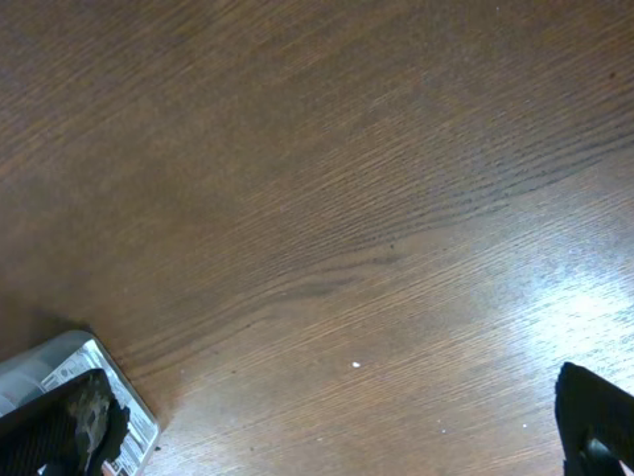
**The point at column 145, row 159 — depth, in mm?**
Estimated at 281 mm.

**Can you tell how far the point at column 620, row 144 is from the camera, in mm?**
Roughly 253 mm from the viewpoint.

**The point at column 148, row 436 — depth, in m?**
That's 0.328 m.

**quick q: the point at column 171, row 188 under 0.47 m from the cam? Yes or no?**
Yes

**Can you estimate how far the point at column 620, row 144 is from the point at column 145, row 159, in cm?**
approx 29.5 cm

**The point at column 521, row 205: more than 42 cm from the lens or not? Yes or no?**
No

